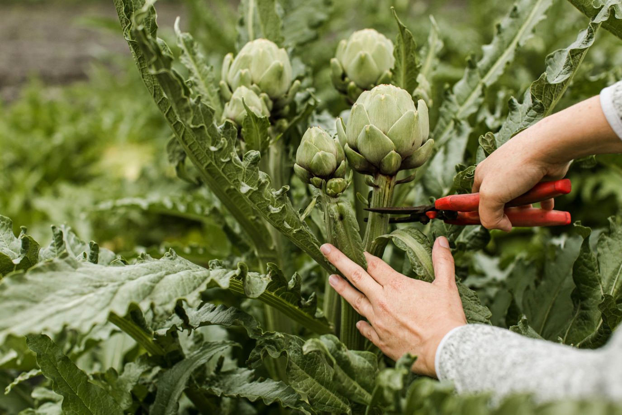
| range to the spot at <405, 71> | 92.6 centimetres. |
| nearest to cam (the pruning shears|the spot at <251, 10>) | The pruning shears. |
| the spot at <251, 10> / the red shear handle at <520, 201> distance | 43.2 centimetres. |
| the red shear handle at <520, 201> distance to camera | 81.7 centimetres. |
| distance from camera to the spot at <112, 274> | 73.3 centimetres. |
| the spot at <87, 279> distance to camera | 71.9 centimetres. |
